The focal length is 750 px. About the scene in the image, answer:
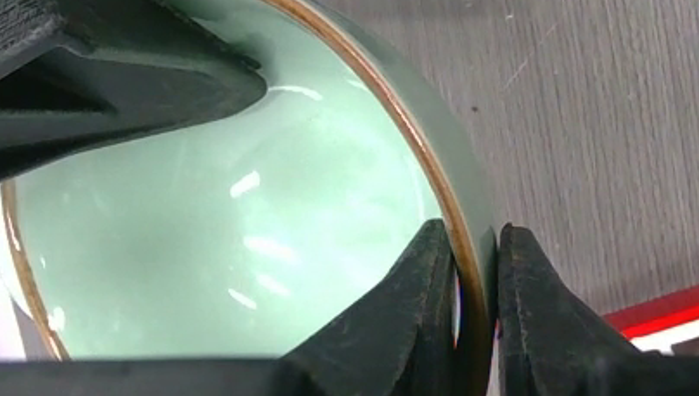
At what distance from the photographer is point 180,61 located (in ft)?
0.491

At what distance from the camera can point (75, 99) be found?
148 millimetres

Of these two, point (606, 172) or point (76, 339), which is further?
point (606, 172)

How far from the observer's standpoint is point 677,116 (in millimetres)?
287

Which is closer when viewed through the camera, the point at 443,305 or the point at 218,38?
the point at 443,305

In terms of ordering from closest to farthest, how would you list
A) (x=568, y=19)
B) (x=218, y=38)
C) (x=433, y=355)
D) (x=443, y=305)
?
1. (x=433, y=355)
2. (x=443, y=305)
3. (x=218, y=38)
4. (x=568, y=19)

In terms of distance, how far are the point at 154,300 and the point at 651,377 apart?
0.178 metres

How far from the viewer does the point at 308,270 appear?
19.2 centimetres

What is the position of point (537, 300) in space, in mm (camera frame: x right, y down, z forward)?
(24, 13, 94)

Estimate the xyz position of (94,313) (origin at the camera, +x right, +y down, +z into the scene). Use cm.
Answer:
(-5.9, 2.7, 19.4)

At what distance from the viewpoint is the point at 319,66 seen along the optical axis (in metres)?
0.166

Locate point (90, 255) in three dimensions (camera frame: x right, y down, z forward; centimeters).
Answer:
(-6.1, 1.3, 19.4)

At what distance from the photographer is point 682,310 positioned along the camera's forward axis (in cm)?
27.8

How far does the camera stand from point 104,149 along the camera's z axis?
0.190m

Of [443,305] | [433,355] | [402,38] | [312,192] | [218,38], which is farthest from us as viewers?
[402,38]

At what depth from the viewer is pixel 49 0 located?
0.361 feet

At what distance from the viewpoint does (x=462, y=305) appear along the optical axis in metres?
0.116

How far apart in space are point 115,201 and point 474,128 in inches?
7.90

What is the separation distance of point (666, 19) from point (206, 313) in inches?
8.10

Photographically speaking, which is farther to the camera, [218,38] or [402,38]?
[402,38]

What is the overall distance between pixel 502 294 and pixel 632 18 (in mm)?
229

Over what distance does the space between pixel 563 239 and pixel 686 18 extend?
0.380ft

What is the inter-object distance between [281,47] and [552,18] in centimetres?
18.4
